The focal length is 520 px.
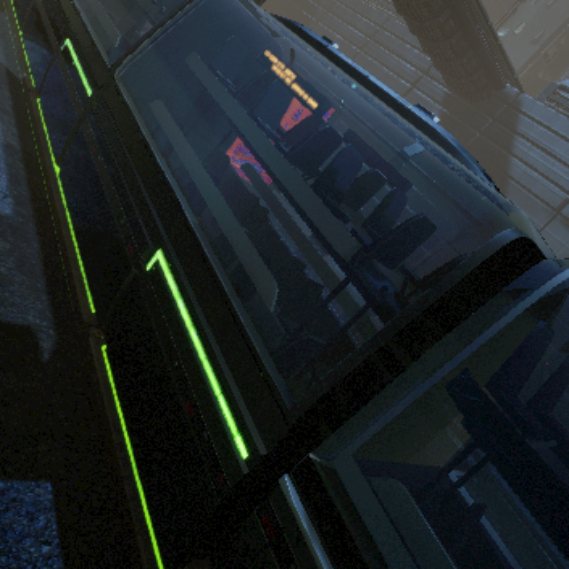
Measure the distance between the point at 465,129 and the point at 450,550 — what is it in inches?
940

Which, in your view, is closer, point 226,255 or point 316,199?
point 316,199

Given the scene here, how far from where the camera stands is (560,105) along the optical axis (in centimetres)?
2276

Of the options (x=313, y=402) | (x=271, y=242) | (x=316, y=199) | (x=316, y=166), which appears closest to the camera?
(x=313, y=402)

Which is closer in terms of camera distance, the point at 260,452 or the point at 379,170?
the point at 260,452

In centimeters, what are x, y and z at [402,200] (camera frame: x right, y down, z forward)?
(174, -123, 726)

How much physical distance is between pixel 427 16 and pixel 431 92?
23.5 ft

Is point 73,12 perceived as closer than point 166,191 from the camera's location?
No

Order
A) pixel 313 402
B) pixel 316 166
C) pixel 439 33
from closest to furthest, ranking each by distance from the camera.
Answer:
pixel 313 402
pixel 316 166
pixel 439 33

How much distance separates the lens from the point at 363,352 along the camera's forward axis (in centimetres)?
457

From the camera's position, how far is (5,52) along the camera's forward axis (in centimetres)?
1737

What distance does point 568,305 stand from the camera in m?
19.5

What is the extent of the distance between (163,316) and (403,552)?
157 inches

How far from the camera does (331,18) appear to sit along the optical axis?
35350 mm

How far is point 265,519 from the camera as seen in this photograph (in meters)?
4.63

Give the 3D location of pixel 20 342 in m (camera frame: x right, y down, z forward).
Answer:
(-3.81, 0.82, 8.21)

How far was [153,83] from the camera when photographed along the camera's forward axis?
10.1 meters

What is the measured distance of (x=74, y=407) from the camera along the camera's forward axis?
7979 mm

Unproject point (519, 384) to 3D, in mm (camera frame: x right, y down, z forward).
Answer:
(2066, 865, 4330)

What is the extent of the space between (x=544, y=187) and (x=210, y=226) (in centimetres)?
1781

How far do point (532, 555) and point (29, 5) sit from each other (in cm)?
1852

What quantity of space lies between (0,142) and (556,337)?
19327 millimetres

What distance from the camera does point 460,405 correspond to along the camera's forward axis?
4.01 meters
